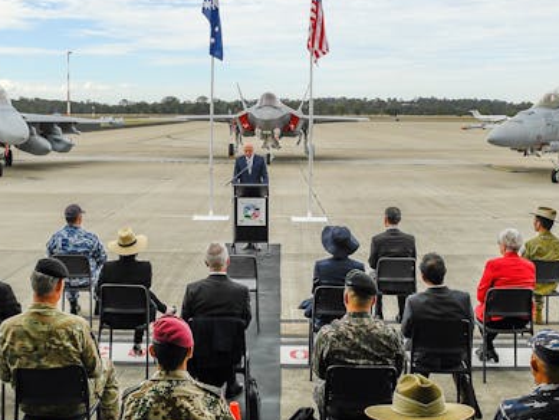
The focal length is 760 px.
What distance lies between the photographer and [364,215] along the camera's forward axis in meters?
17.6

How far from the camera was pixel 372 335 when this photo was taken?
16.8ft

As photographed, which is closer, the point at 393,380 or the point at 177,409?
the point at 177,409

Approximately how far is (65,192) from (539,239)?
1643 centimetres

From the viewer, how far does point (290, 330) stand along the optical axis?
28.5 ft

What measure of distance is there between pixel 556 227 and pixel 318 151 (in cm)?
2932

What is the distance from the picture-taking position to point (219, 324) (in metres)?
5.78

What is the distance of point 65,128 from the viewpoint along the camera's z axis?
34947 millimetres

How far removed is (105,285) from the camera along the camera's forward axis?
23.6 ft

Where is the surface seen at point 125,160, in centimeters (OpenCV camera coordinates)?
(-718, -233, 3564)

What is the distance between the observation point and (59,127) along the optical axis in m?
34.5

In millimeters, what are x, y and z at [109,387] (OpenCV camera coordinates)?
(-1178, 1228, 5417)

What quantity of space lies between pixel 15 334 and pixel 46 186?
19659mm

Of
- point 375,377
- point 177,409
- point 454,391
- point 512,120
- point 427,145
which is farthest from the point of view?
point 427,145

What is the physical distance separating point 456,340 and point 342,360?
1320 mm

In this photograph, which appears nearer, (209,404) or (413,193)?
(209,404)

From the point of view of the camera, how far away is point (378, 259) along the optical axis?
8540 millimetres

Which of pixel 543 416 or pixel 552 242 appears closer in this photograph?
pixel 543 416

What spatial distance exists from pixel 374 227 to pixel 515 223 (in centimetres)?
320

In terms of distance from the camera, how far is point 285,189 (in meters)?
22.9

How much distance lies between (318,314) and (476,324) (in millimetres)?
1915

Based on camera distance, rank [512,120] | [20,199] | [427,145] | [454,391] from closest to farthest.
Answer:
1. [454,391]
2. [20,199]
3. [512,120]
4. [427,145]

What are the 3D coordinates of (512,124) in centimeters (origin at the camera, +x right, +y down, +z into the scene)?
(810, -297, 2626)
